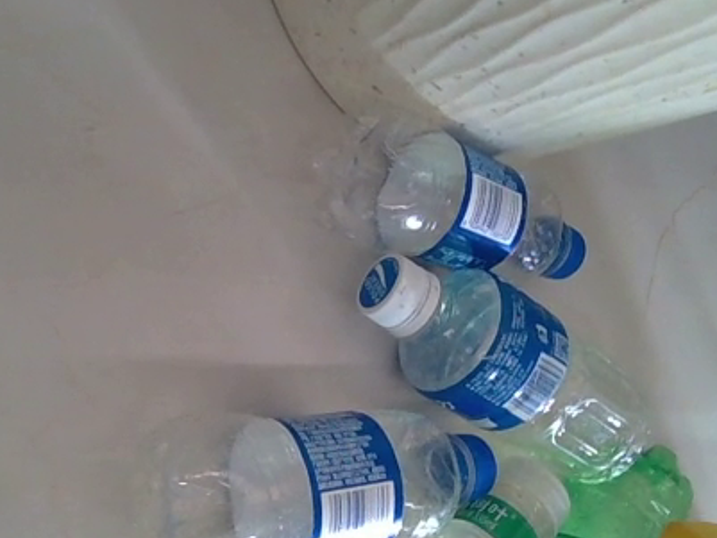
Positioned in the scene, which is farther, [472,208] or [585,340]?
[585,340]

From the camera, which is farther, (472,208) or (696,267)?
(696,267)

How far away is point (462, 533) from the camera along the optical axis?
0.293 m

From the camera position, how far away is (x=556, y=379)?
1.021 ft

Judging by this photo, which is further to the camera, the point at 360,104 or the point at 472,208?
the point at 360,104

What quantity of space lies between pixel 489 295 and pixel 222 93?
143mm

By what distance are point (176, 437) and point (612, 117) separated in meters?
0.212

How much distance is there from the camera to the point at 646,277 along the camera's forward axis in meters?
0.477

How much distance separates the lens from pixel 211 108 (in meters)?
0.300

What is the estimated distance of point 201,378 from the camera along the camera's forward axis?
277mm

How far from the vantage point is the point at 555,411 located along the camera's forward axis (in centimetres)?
31.9

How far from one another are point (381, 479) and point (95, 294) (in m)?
0.126

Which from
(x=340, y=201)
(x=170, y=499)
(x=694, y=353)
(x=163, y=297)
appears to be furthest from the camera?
(x=694, y=353)

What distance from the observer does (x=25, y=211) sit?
0.246 meters

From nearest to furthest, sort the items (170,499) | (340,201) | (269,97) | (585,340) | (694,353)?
(170,499), (340,201), (269,97), (585,340), (694,353)

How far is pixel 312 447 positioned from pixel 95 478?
0.080 meters

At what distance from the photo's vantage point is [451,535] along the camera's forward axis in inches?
11.42

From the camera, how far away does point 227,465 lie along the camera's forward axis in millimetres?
226

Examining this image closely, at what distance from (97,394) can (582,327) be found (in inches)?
11.36

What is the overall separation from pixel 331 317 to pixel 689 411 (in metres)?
0.296

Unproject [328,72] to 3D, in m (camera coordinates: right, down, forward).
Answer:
(-0.014, -0.090, 0.327)

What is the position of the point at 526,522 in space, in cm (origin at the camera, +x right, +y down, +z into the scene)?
(7.3, 11.2, 30.9)

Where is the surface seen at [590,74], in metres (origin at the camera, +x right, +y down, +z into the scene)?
(0.083, -0.070, 0.263)
